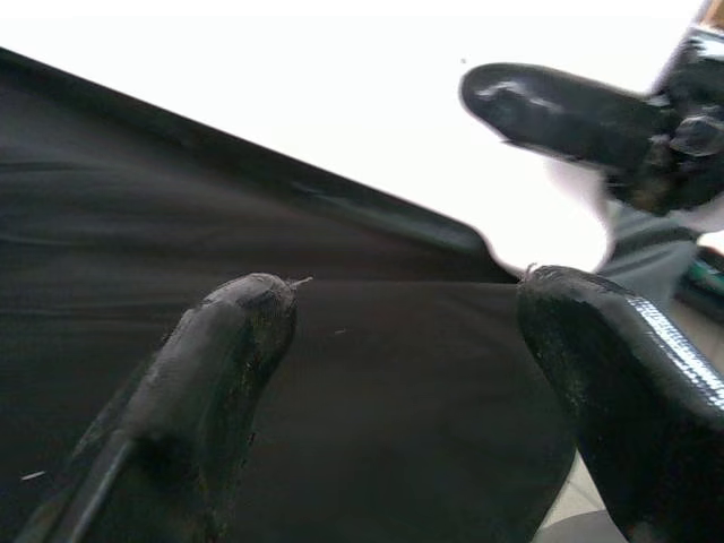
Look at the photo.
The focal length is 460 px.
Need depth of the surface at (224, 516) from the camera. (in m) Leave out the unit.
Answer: 0.070
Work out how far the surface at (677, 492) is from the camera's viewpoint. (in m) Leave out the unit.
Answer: 0.058
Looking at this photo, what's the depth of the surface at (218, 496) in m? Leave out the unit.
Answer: 0.067
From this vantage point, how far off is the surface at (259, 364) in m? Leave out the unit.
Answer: 0.080
